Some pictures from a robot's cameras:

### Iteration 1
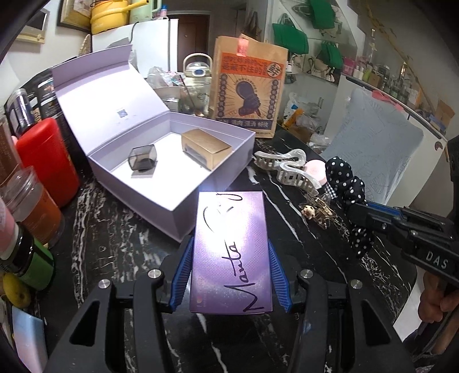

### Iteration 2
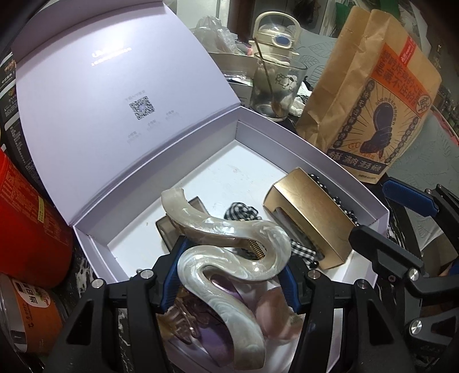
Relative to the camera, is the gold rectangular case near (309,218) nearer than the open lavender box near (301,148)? yes
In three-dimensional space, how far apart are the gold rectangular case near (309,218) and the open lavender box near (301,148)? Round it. around 8 centimeters
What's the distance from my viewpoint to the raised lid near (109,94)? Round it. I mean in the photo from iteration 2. around 11 centimeters
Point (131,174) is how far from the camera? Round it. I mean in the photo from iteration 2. around 13 centimeters
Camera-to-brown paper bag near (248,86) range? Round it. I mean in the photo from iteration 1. around 32 centimeters
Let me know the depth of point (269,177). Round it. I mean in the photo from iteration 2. around 21 centimeters
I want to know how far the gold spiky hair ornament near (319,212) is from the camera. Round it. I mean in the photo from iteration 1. around 23 centimeters
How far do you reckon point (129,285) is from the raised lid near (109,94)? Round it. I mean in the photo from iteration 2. around 15 centimeters
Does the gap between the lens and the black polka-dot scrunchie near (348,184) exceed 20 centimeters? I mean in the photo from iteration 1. no
